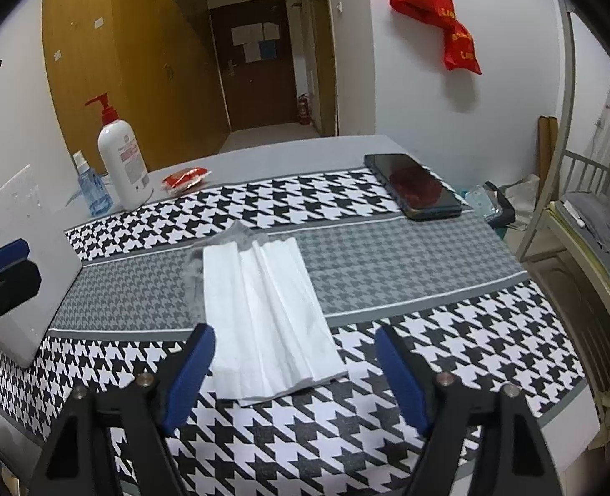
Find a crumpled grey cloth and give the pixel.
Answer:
(192, 271)

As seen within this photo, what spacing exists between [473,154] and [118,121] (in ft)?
5.57

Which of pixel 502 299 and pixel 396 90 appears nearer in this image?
pixel 502 299

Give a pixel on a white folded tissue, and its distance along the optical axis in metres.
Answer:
(264, 309), 0.166 metres

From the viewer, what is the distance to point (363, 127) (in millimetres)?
1347

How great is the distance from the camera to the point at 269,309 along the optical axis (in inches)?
6.54

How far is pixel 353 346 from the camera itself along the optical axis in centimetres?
15.8

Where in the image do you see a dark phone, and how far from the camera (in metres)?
[414, 188], 0.284 metres

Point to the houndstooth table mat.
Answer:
[439, 343]

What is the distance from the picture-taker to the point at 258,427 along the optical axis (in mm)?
120

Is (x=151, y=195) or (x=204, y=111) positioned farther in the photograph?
(x=204, y=111)

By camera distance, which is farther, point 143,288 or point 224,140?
point 224,140

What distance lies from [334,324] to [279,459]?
9.8 cm

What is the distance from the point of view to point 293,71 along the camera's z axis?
298.4 cm

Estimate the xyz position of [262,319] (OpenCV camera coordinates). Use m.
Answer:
(-0.028, 0.047, 0.162)

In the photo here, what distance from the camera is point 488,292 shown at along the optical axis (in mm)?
175

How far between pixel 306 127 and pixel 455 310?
3.53 metres

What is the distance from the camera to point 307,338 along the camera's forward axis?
15.1 cm

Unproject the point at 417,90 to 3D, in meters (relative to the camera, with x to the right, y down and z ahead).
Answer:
(0.573, -0.802, 1.022)

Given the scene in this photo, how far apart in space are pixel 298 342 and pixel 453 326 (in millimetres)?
115

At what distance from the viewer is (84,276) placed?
0.23 meters
